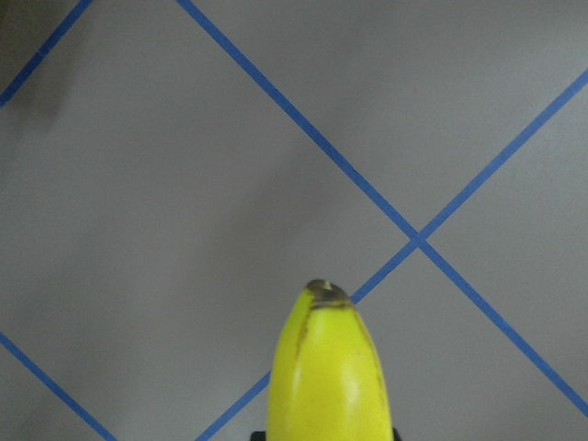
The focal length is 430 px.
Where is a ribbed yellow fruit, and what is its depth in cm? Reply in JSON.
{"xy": [327, 388], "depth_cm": 13.2}
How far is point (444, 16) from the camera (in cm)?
40.3
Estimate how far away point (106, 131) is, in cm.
43.5
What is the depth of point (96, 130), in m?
0.435
